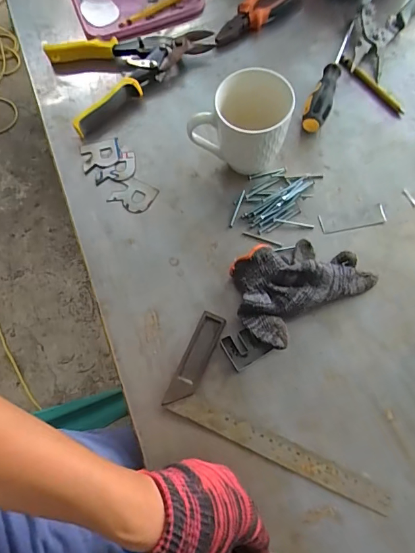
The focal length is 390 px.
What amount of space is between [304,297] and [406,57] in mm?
416

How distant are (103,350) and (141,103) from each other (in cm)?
83.1

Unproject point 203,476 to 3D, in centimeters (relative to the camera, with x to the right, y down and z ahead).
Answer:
(-0.3, 17.4, 34.1)

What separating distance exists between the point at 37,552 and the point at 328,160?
1.718 ft

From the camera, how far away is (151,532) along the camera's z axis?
0.283m

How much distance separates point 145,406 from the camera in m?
0.424

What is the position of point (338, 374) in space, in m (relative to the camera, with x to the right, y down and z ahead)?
(0.143, 0.107, 0.427)

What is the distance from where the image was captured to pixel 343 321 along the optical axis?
445 mm

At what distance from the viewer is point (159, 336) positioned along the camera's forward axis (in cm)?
45.1

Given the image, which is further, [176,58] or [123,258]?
[176,58]

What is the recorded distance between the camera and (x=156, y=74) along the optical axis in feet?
1.799

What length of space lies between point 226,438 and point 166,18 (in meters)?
0.592

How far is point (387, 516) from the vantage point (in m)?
0.385

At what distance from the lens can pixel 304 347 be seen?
435mm

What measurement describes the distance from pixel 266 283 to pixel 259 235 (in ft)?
0.247

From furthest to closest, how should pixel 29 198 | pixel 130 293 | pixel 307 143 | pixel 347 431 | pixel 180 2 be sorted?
pixel 29 198
pixel 180 2
pixel 307 143
pixel 130 293
pixel 347 431

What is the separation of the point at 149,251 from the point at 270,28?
1.291 ft

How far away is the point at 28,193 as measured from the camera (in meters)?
1.372

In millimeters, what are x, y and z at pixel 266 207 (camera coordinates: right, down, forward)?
(73, -85, 483)

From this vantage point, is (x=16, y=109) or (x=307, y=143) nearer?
(x=307, y=143)

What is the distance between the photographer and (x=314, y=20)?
0.630 meters

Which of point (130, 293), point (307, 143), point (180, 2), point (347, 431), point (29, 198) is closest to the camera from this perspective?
point (347, 431)

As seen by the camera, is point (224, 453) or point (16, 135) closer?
point (224, 453)
